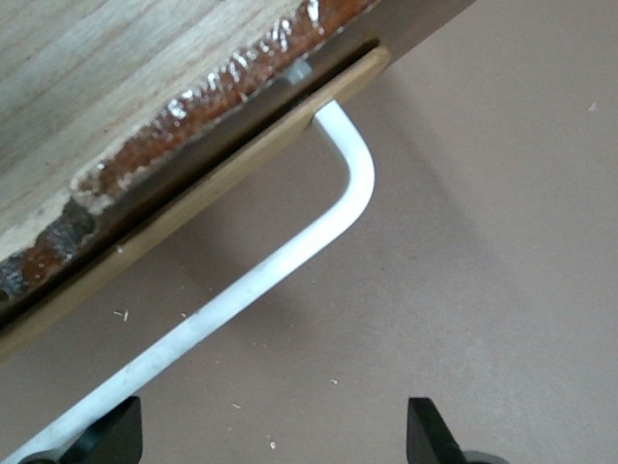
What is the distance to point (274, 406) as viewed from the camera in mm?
278

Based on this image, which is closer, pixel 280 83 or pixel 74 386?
pixel 280 83

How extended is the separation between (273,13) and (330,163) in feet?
0.404

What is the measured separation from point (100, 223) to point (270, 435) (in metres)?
0.213

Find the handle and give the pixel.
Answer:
[273,260]

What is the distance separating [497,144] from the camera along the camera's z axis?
11.41 inches

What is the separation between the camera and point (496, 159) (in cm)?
29.0

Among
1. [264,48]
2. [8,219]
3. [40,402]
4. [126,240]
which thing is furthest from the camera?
[40,402]

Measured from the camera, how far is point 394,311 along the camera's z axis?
0.283 meters

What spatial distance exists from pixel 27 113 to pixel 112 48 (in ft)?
0.140

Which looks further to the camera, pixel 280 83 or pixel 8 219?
pixel 8 219

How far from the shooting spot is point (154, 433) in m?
0.273

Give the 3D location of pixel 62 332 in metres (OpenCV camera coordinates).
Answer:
(-0.151, 0.062, 0.273)

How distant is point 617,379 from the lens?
28.8cm

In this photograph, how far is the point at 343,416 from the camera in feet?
0.916

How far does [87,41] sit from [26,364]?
0.201 m

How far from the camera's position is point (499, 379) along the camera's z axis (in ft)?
0.934

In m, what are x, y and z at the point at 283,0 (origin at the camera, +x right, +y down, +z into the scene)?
(-0.010, -0.086, 0.171)
